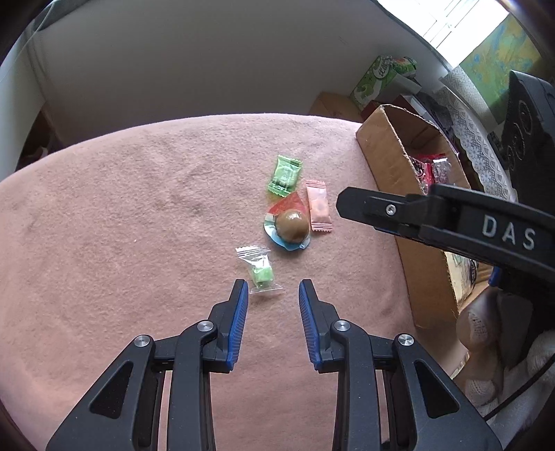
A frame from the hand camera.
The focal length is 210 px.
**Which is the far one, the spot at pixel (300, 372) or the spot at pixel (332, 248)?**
The spot at pixel (332, 248)

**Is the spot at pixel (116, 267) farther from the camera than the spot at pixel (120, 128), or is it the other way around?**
The spot at pixel (120, 128)

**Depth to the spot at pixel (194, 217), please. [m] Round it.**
0.16 meters

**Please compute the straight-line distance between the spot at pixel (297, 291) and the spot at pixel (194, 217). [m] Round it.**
0.10 meters

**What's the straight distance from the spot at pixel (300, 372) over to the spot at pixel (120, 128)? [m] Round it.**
0.81 meters

